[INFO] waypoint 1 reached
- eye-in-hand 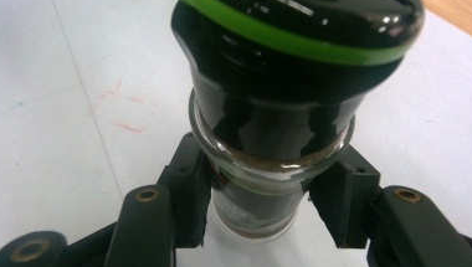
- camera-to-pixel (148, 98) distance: 191 millimeters
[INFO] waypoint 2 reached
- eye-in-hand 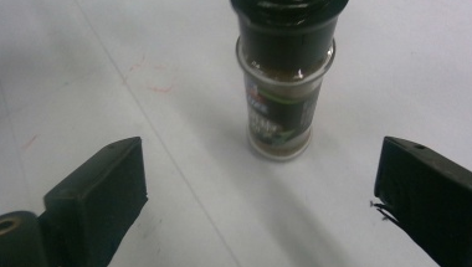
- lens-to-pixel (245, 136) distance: 183 millimeters
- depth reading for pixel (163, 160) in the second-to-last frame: 164 millimeters
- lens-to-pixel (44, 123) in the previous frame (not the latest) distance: 180 millimeters
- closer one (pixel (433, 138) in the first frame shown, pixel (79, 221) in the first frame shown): pixel (79, 221) in the first frame shown
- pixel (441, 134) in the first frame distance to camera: 173 millimeters
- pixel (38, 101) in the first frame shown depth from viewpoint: 189 millimeters
